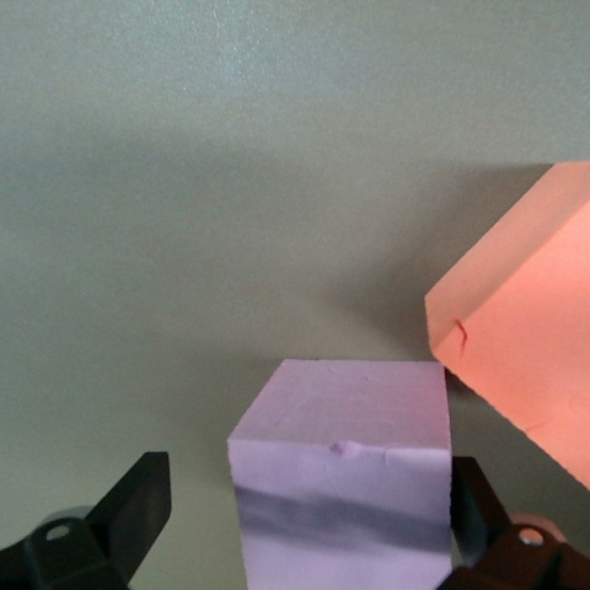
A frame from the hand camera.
### Left of the end effector or right of it, where's the pale pink block?
A) right
B) left
A

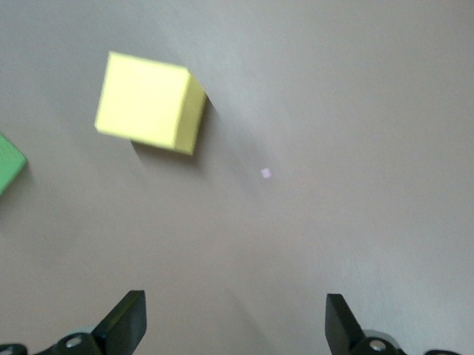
### Left of the end effector or right of it, where's the green cube at (9, 163)?
A) left
B) right
A

